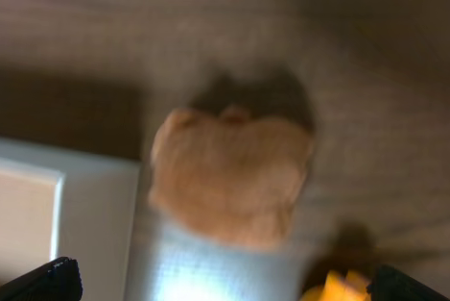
The off-center distance of the brown plush from the gripper centerline is 0.003 metres to the right.
The fingertips would draw level with the brown plush after a forward move of 0.106 metres.
